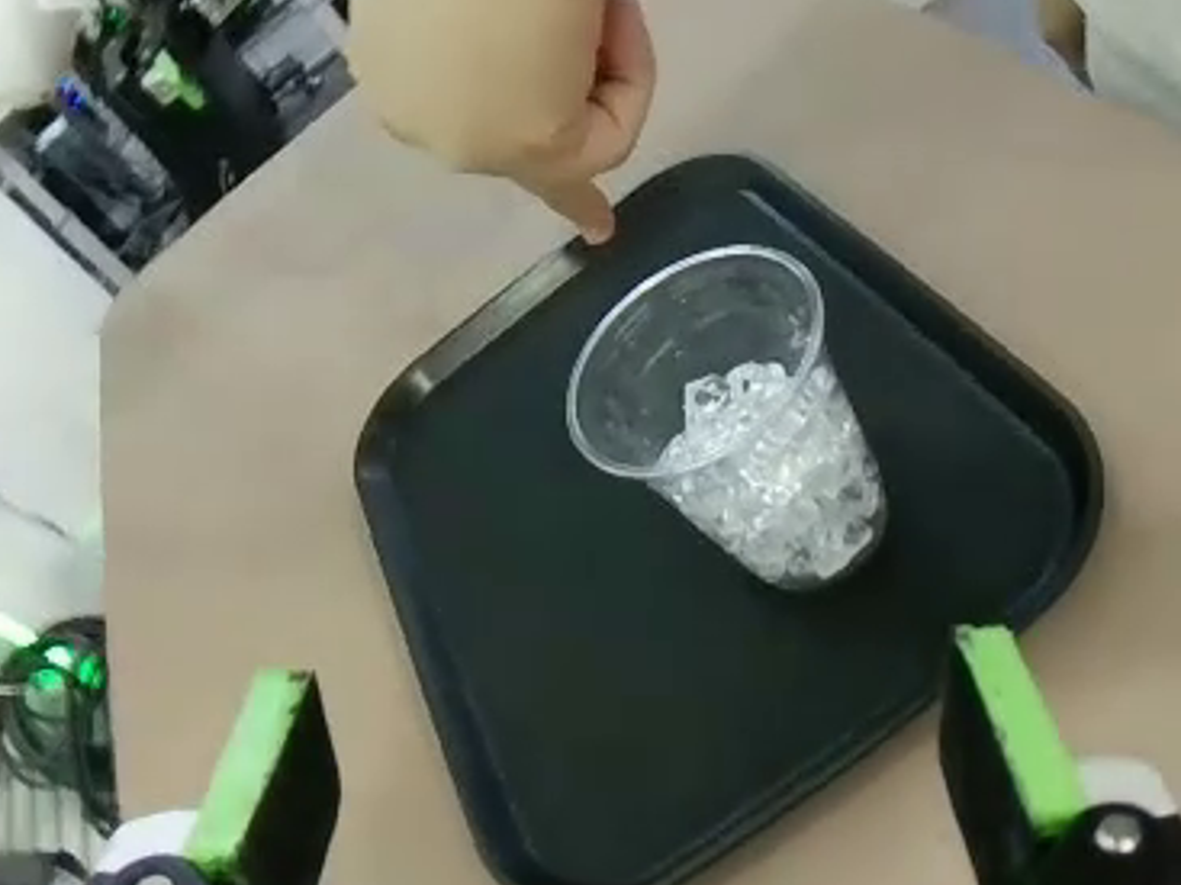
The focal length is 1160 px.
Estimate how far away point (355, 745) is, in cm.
48.1
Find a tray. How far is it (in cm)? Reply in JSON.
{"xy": [641, 703], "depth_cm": 41.4}
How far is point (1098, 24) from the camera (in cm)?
50.2
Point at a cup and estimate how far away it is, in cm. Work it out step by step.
Pixel: (706, 397)
Endpoints: (665, 271), (766, 580)
Apparent size = √((766 - 665)² + (580 - 271)²) = 325 px
Actual size ≈ 11.4 cm
Distance from the camera = focal length × actual size / apparent size = 1160 × 11.4 / 325 = 40.7 cm
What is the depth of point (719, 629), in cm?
41.9
